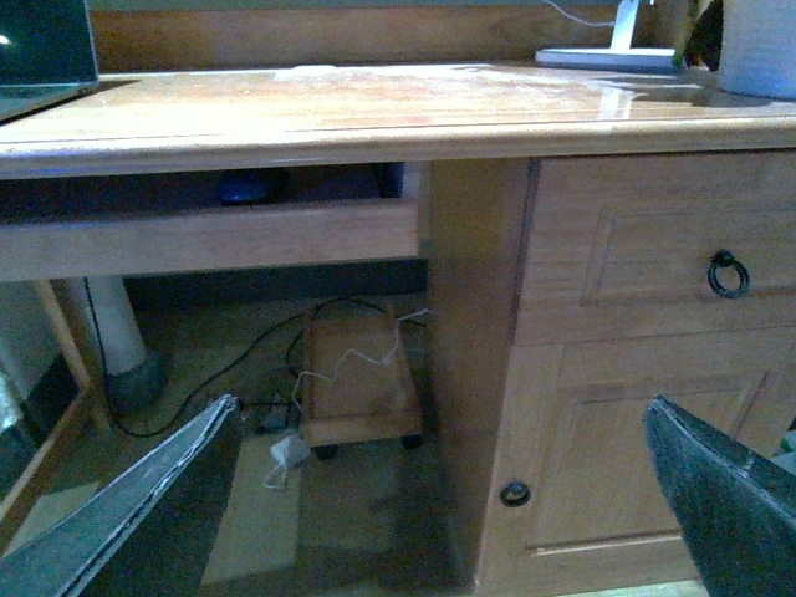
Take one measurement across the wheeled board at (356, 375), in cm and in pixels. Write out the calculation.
Physical size ~ 24.3 cm
Endpoints: (302, 382), (409, 369)
Size in pixels = sqrt((409 - 302)**2 + (382 - 369)**2) = 108 px
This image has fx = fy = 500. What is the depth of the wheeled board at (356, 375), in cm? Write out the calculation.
Depth = focal length * physical size / size in pixels = 500 * 24.3 / 108 = 112.5 cm
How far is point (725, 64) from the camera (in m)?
0.503
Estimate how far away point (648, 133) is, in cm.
39.0
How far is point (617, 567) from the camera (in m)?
0.751
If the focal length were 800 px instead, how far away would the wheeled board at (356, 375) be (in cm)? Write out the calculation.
Depth = focal length * physical size / size in pixels = 800 * 24.3 / 108 = 180.0 cm
